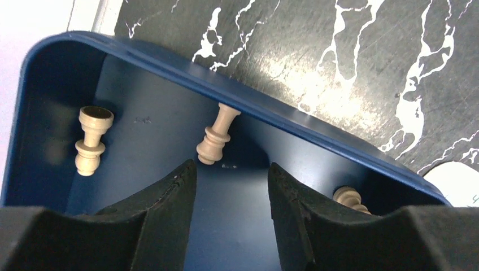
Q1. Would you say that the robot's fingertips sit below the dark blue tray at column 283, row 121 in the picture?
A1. yes

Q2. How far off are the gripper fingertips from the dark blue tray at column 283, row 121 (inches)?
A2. 2.7

